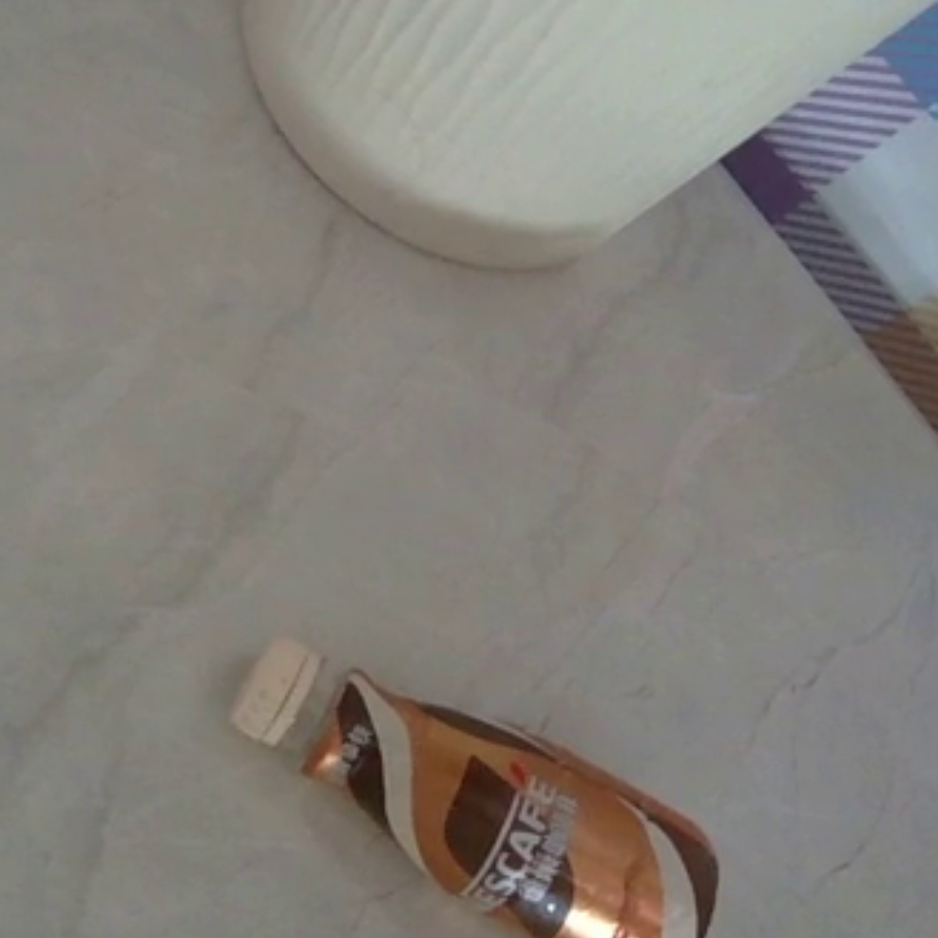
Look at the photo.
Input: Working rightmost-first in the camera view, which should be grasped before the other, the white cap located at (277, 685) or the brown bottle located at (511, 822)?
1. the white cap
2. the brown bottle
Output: 2.
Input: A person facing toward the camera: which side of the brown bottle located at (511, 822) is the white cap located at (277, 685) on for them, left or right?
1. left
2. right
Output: 2.
